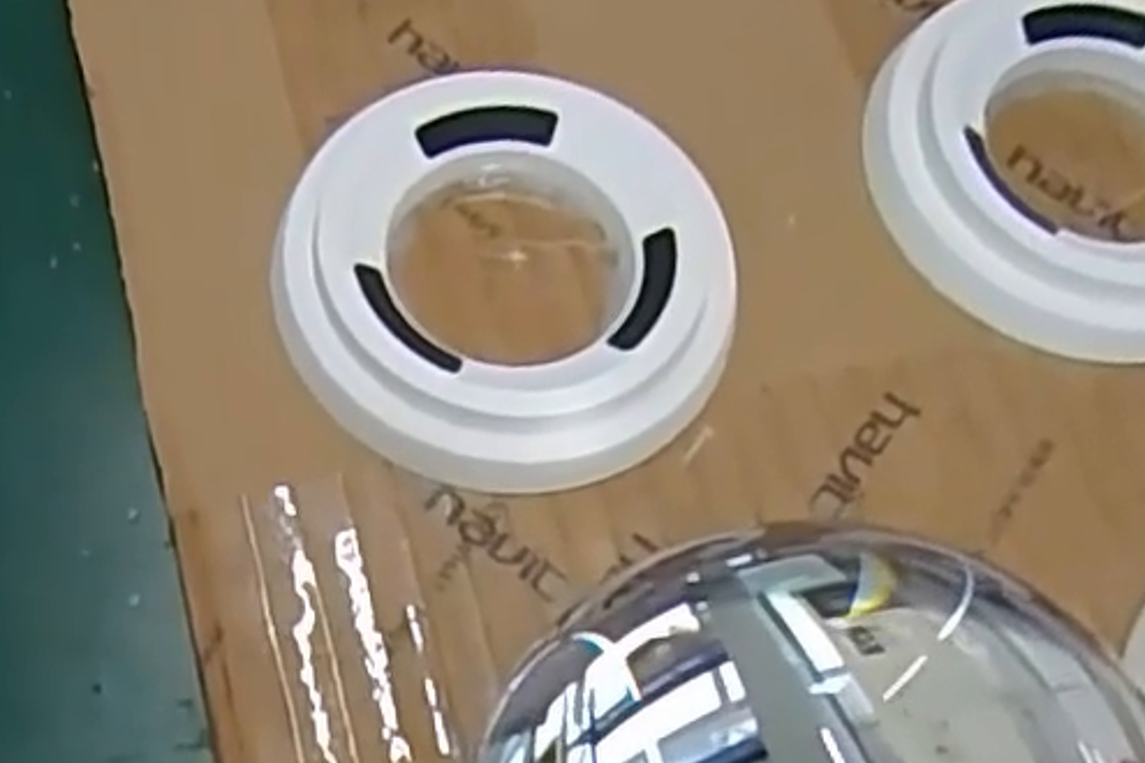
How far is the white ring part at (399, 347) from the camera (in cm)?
22.7
